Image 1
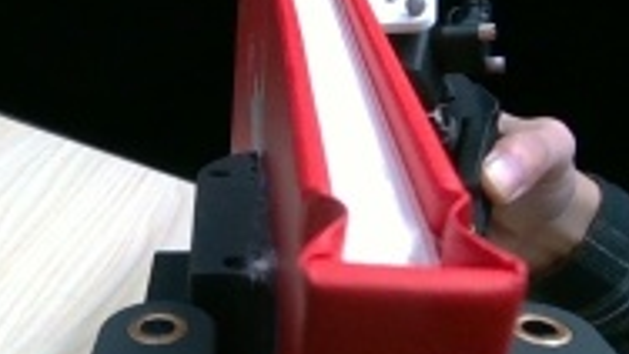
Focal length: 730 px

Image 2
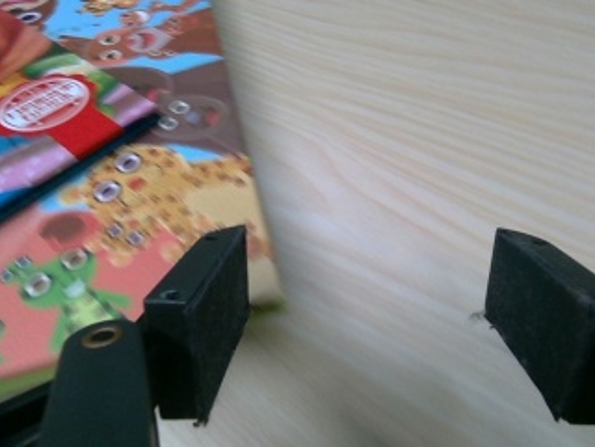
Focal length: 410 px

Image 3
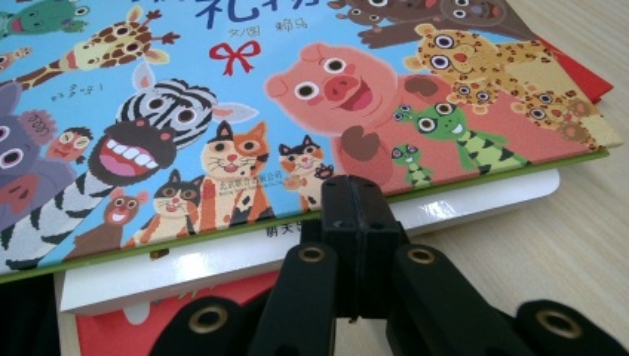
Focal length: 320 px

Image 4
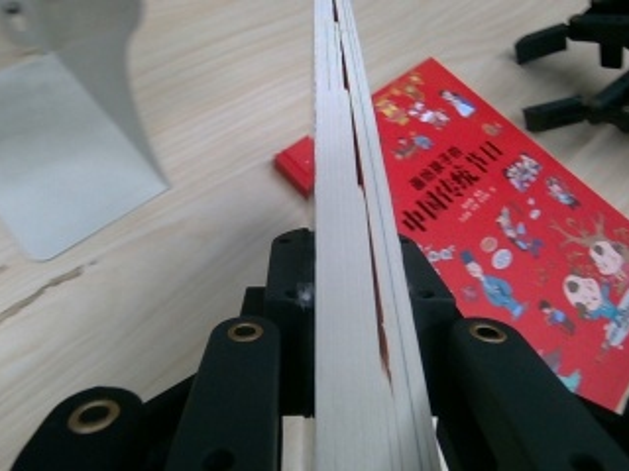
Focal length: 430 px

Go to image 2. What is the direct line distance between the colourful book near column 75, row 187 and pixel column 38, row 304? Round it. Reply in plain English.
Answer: Estimated: 4 centimeters.
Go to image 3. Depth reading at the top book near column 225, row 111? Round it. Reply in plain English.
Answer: Roughly 13 centimeters.
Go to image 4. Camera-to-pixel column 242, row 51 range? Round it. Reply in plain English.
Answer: Estimated at 33 centimeters.
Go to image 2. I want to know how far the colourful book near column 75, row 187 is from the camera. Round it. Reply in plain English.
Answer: 14 centimeters from the camera.
